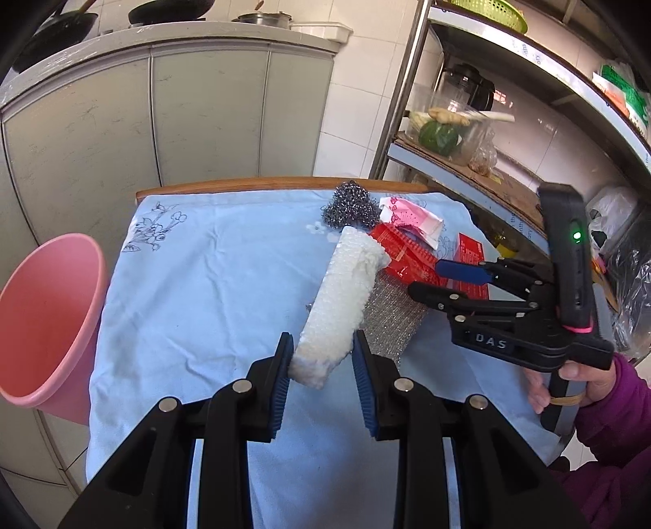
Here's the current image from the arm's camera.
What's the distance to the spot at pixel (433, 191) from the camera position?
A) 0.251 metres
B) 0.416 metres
B
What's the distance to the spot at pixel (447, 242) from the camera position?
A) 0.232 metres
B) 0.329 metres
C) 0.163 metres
B
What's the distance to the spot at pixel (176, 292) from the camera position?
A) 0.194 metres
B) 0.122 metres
A
